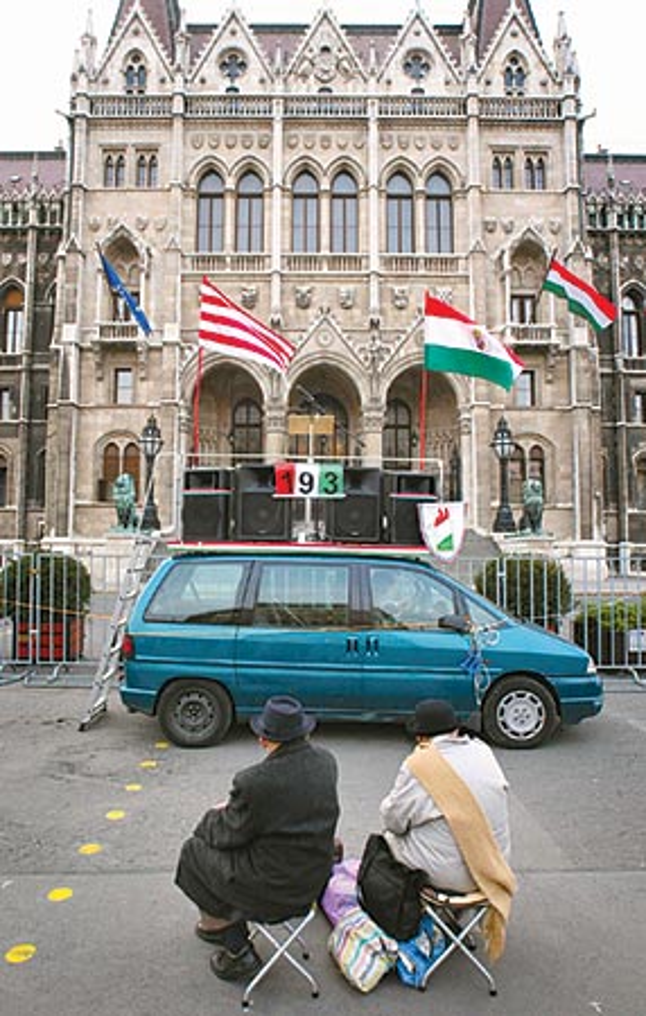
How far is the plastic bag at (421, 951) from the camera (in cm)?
313.7
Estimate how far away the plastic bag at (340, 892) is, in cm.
345.4
